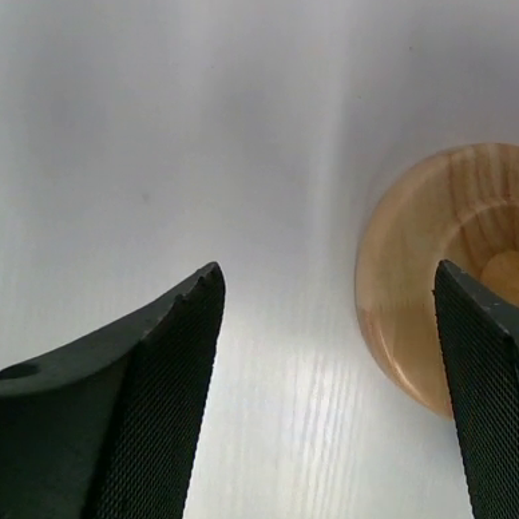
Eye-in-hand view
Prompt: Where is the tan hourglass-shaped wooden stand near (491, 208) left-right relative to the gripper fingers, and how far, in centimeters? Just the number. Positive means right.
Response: 8.6

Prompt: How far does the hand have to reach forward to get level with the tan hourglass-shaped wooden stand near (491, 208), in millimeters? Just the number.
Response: 96

